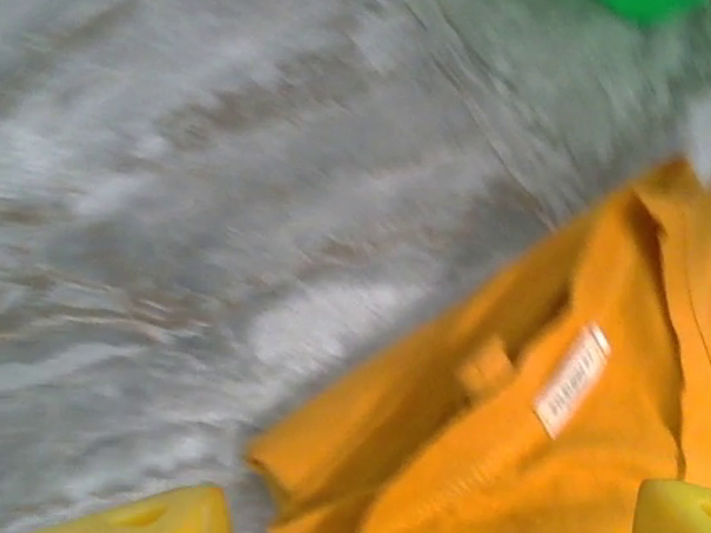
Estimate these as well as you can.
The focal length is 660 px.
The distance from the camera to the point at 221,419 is 273 millimeters.
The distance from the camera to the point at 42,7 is 357 millimeters.
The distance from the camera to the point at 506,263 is 325 millimeters.
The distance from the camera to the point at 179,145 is 330 millimeters.
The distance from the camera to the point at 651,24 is 424 millimeters.
